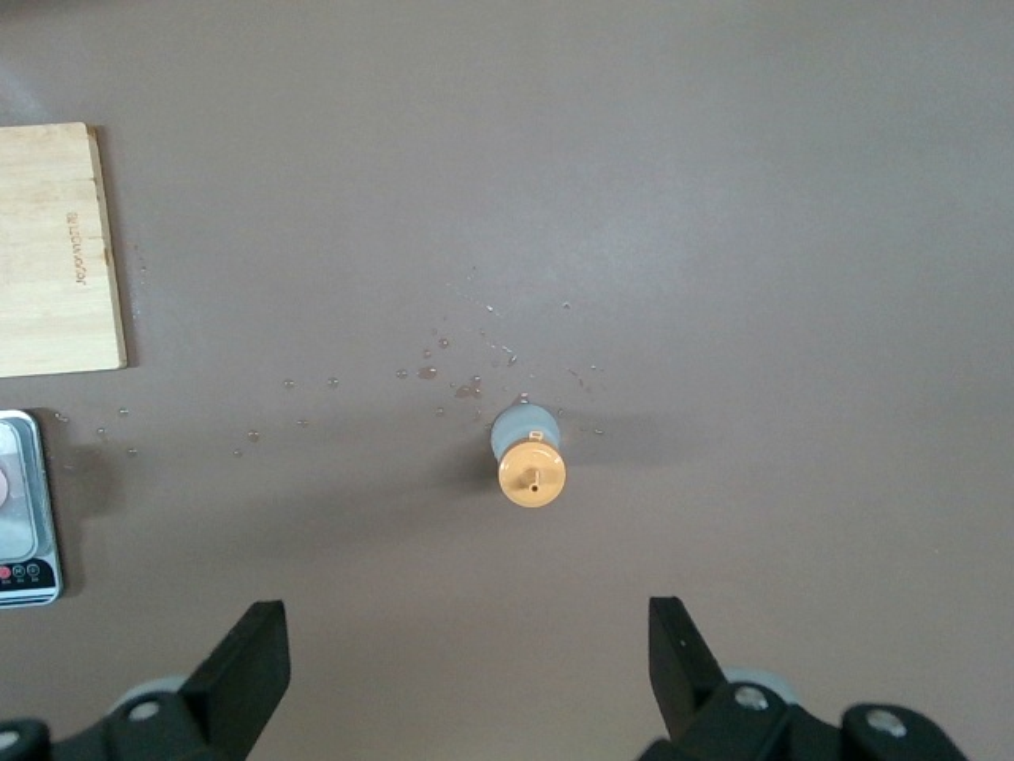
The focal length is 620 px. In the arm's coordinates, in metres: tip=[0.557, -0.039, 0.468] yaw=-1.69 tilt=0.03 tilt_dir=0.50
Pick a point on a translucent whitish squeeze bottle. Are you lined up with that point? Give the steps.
Translucent whitish squeeze bottle: at (526, 432)
Where the gripper would land: (502, 396)
Error right in the image: about 0.022 m
Error up in the image: about -0.016 m
Image right, in the arm's axes = (cos(yaw), sin(yaw)) = (cos(-1.69), sin(-1.69)) = (-0.119, -0.993)
Image up, in the arm's axes = (-sin(yaw), cos(yaw)) = (0.993, -0.119)
Move = error right * image right + error up * image up = 0.022 * (-0.119, -0.993) + (-0.016) * (0.993, -0.119) = (-0.019, -0.020) m
Target = tip + move = (0.557, -0.039) + (-0.019, -0.020) = (0.538, -0.059) m
Distance to move = sqrt((-0.019)^2 + (-0.020)^2) = 0.028 m
Lined up (within 0.02 m)? 0.028 >= 0.02, so no
